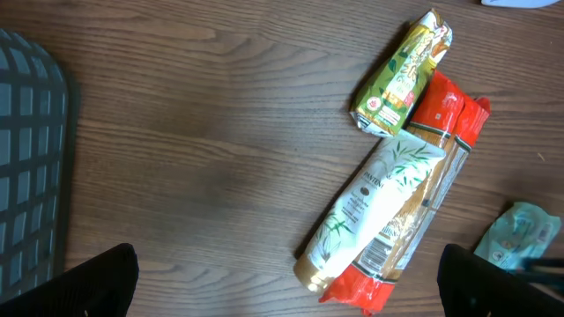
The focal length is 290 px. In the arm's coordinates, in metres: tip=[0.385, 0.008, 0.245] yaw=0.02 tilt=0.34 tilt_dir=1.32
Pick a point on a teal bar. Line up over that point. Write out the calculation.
Teal bar: pixel (519, 233)
Where the gripper would land: (262, 160)
Error right in the image ~ 0.329 m
Error up in the image ~ -0.092 m
Image right, in the arm's axes = (cos(yaw), sin(yaw)) = (cos(0.02), sin(0.02)) = (1.000, 0.020)
Image up, in the arm's axes = (-sin(yaw), cos(yaw)) = (-0.020, 1.000)
Move = error right * image right + error up * image up = 0.329 * (1.000, 0.020) + (-0.092) * (-0.020, 1.000) = (0.331, -0.085) m
Target = tip + move = (0.385, 0.008) + (0.331, -0.085) = (0.716, -0.077) m
Length of the move = sqrt(0.331**2 + (-0.085)**2) = 0.342 m
Lined up before moving (within 0.02 m)? 0.342 >= 0.02, so no
